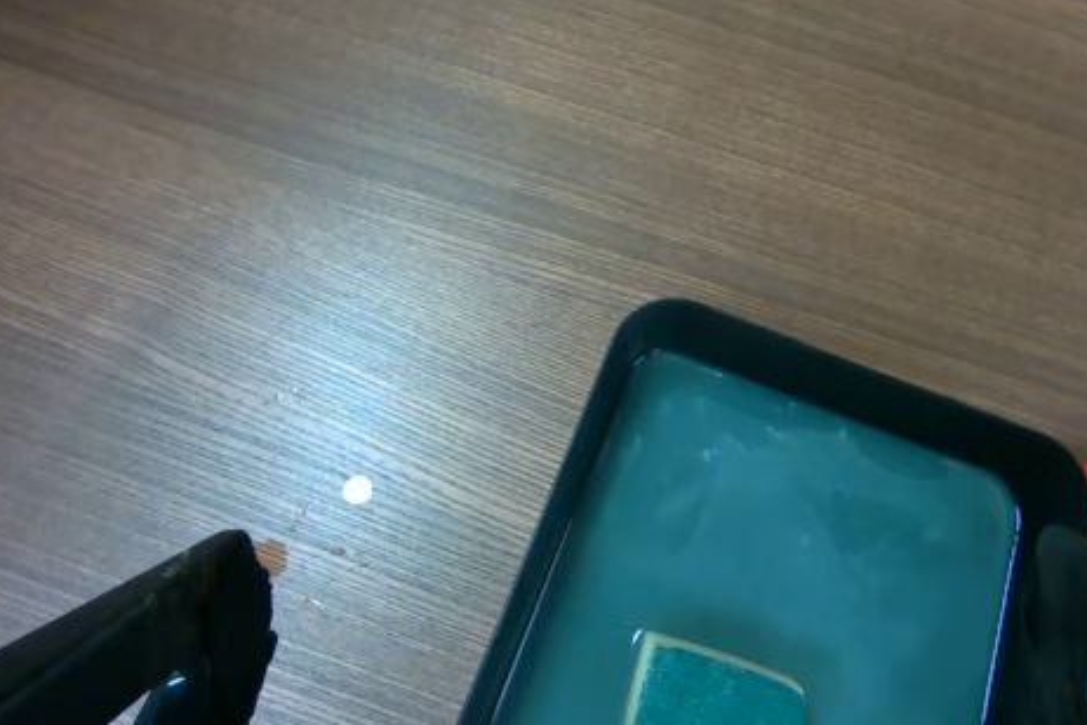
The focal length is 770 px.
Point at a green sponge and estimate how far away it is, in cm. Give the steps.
Location: (697, 688)
Endpoints: (634, 677), (789, 677)
Span in pixels = 789 - 634 = 155 px
Real span: about 5.2 cm
Depth = focal length * real span / span in pixels = 770 * 5.2 / 155 = 25.8 cm
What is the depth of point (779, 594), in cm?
29.0
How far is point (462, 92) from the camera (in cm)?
36.6
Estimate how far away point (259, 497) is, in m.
0.29
